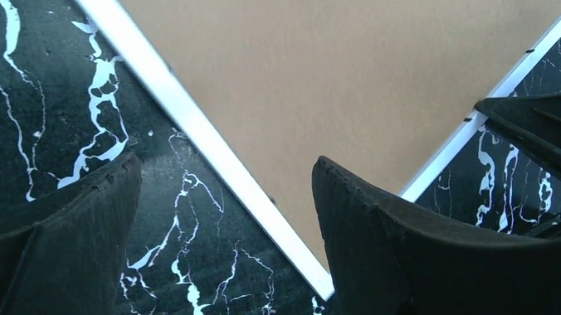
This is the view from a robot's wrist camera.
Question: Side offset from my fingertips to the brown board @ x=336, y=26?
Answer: 3.0 inches to the right

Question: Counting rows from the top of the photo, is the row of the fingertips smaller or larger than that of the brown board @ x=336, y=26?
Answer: larger

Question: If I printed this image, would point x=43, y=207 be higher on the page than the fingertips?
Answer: no

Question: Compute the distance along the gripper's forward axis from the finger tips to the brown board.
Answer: roughly 5.0 inches

